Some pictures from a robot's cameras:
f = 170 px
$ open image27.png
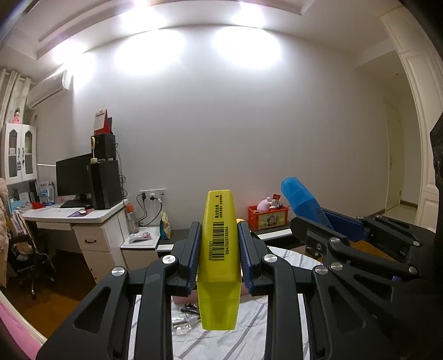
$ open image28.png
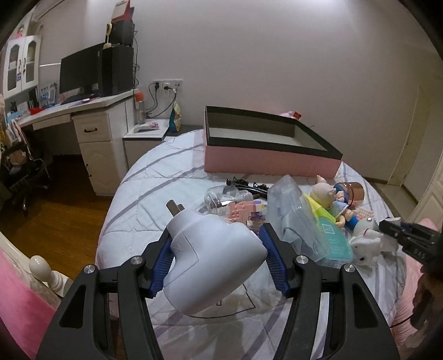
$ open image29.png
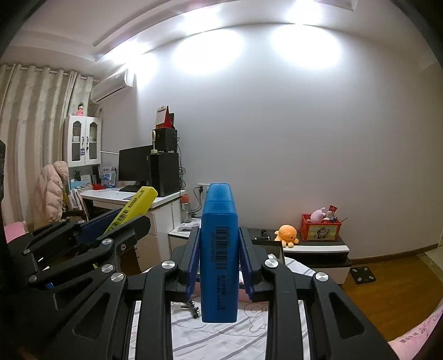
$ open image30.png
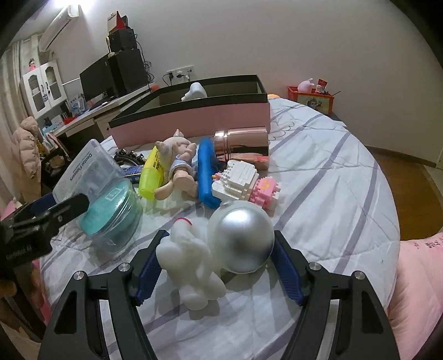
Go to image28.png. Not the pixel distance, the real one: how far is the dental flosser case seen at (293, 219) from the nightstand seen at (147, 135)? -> 1.12 meters.
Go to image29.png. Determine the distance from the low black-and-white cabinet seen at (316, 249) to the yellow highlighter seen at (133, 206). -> 1.28 meters.
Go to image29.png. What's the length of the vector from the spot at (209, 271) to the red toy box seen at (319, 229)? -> 1.36 meters.
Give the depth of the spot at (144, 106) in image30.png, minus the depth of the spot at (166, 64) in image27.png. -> -0.96 meters.
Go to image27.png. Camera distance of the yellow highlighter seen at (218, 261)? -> 0.09 meters.
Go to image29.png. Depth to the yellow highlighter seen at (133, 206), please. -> 0.13 meters.
